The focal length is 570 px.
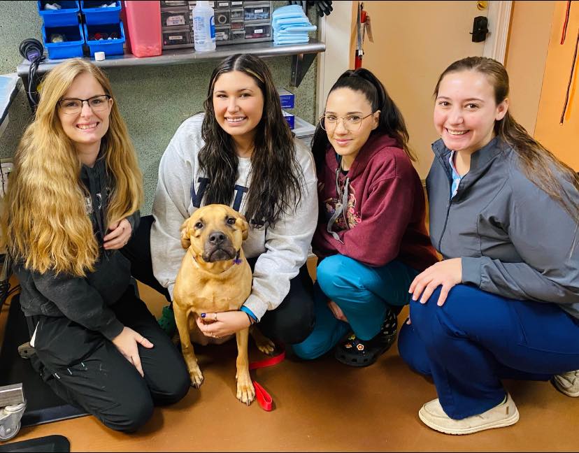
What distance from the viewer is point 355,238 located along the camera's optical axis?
1749 millimetres

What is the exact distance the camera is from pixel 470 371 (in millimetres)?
1562

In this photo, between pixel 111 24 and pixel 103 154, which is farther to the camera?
pixel 111 24

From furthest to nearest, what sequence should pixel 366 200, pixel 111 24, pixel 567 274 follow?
pixel 111 24, pixel 366 200, pixel 567 274

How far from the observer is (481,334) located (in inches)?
59.3

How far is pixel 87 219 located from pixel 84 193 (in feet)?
0.28

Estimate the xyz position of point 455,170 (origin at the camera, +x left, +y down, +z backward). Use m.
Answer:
(-0.47, -0.16, -1.62)

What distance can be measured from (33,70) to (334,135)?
1.09m

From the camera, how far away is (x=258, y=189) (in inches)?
68.6

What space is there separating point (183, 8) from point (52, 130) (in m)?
0.89

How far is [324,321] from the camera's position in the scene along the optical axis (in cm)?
192

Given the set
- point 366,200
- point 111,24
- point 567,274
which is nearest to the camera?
point 567,274

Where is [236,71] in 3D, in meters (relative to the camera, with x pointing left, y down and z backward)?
(0.15, -0.44, -1.62)

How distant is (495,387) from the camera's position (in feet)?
5.33

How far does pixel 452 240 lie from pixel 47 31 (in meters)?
1.60

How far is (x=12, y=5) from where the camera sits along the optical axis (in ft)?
6.87

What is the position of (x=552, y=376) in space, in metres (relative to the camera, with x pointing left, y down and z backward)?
(-0.82, 0.47, -1.77)

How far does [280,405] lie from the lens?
1730 millimetres

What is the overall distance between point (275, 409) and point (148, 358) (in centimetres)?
41

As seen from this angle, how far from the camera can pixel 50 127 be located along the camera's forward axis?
1.54 metres

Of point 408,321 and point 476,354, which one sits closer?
point 476,354

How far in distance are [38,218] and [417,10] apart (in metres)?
1.93
